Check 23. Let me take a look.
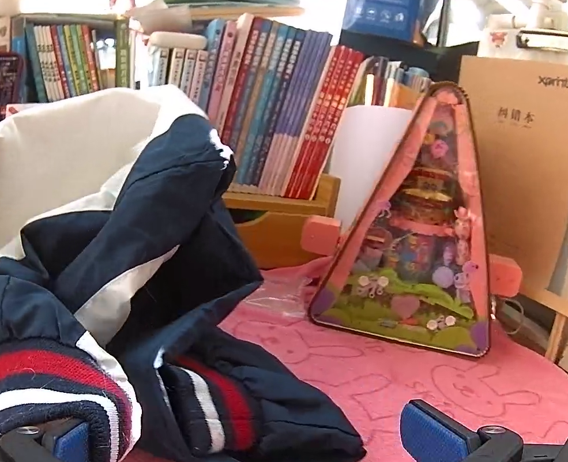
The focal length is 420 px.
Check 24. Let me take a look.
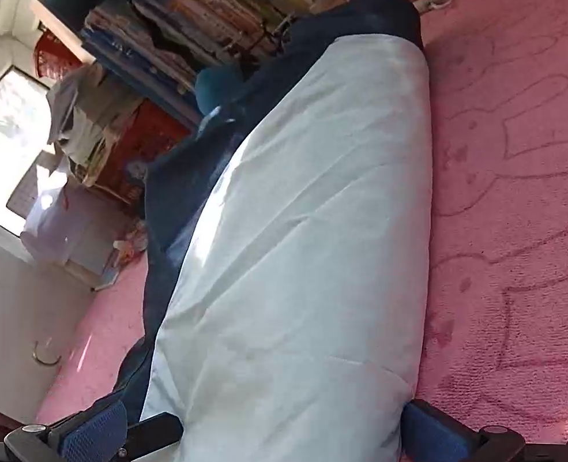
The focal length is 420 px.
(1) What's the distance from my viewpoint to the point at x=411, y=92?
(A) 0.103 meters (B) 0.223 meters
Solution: B
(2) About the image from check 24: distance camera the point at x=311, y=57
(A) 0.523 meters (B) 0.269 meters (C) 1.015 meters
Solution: B
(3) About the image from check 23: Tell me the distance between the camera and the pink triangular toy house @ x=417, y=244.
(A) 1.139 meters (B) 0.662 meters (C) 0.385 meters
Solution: C
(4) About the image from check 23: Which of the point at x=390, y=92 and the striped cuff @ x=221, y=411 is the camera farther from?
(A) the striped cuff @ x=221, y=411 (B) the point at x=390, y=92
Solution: B
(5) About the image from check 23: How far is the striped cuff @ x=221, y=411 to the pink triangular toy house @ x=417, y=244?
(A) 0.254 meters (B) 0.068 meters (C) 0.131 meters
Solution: A
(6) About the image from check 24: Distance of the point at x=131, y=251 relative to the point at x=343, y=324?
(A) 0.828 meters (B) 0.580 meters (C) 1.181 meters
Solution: B
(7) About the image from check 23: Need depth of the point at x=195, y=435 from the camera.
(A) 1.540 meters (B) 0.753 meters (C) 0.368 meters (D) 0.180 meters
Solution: D
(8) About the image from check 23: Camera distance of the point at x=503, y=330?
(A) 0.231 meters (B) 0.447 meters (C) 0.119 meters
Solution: B
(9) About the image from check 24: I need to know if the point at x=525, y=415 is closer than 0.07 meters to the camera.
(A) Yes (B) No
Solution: B
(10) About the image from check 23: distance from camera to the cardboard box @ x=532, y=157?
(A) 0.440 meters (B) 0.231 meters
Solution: A
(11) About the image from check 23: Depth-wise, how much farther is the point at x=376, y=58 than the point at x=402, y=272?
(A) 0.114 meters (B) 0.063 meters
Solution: A
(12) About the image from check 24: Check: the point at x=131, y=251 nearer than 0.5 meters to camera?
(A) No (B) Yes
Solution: A
